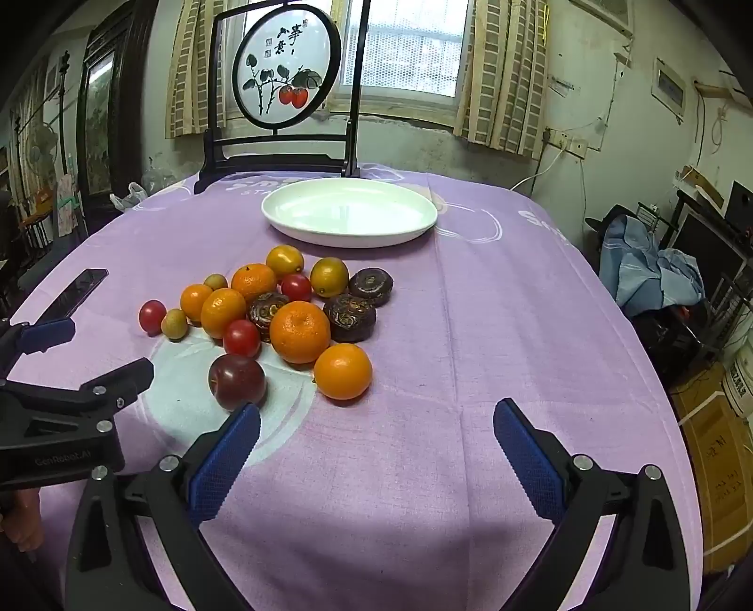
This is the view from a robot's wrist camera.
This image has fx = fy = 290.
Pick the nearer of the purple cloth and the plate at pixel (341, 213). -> purple cloth
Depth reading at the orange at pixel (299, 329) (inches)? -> 7.7
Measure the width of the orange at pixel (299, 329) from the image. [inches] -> 1.7
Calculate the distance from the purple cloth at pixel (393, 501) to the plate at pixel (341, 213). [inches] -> 15.7
